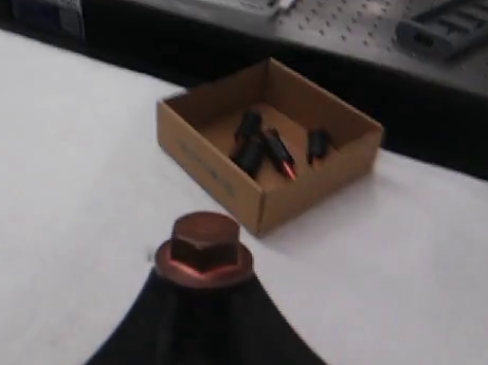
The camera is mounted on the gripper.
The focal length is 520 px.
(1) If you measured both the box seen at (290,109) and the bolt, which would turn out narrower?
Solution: the bolt
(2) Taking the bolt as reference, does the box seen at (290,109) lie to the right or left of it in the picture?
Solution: right
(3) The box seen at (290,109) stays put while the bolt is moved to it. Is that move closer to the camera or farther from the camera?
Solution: farther
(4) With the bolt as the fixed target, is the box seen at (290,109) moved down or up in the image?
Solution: down
